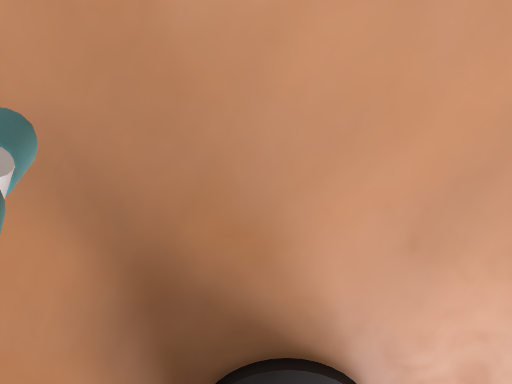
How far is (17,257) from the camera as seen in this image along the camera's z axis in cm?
19.6

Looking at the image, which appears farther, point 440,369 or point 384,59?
point 440,369

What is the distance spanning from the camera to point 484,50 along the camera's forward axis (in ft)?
0.559

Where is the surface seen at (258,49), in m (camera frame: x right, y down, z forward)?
(0.001, -0.052, 0.170)

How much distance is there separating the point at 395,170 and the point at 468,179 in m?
0.030

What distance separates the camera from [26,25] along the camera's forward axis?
0.546 feet

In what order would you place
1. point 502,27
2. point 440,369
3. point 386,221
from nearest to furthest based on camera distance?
1. point 502,27
2. point 386,221
3. point 440,369

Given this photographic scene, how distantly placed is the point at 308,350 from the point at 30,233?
0.130 meters

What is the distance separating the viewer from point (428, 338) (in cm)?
21.1

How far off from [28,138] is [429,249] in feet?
0.514

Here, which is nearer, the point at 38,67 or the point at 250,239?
the point at 38,67

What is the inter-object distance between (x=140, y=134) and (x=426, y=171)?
0.112m

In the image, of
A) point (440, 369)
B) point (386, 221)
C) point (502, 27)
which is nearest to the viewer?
point (502, 27)

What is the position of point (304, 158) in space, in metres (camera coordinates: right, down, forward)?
(0.019, -0.013, 0.183)

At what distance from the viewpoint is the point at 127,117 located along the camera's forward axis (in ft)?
0.582

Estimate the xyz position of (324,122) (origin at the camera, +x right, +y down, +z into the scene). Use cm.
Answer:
(2.6, -2.6, 17.9)

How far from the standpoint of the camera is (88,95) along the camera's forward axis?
0.175 metres

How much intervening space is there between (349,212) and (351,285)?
0.111ft

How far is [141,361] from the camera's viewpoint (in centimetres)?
21.4

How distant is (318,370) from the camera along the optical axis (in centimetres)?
20.9

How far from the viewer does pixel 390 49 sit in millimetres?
170

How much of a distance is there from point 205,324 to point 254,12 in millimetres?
131

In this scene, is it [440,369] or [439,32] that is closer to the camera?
[439,32]
